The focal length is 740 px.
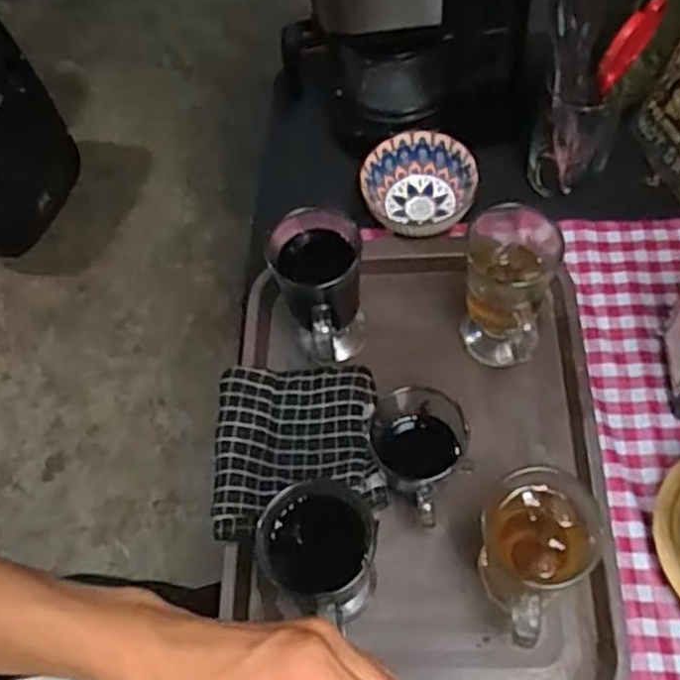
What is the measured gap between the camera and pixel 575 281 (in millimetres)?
688

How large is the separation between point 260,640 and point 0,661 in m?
0.11

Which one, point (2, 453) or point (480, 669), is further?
point (2, 453)

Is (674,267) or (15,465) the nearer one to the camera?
(674,267)

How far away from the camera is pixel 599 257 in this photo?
696 millimetres

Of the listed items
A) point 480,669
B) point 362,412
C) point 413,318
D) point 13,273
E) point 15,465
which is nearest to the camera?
point 480,669

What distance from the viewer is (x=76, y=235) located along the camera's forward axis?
1.56 meters

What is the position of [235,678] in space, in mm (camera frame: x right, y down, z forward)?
(-44, 143, 317)

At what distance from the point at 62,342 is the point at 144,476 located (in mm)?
333

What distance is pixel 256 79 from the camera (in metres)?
1.73

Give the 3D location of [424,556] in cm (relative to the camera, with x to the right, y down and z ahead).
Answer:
(6.7, 17.1, 58.6)

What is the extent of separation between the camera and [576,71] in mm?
610

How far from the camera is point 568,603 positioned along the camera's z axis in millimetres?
555

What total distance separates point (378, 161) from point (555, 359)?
25.8 cm

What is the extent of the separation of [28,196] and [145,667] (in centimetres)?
134.8

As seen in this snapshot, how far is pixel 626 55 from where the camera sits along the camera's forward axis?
57.9 cm

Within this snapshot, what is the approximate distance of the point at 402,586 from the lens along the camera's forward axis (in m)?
0.58

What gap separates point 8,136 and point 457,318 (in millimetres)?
1030

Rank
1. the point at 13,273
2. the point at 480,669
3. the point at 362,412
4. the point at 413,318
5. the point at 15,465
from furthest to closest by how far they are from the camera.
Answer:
the point at 13,273 > the point at 15,465 > the point at 413,318 > the point at 362,412 > the point at 480,669

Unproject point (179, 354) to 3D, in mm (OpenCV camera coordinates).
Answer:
(-312, 28, 1473)

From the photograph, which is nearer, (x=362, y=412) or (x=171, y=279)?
(x=362, y=412)

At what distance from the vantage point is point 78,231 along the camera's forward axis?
156.5 centimetres

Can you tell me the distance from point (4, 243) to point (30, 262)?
0.261 feet
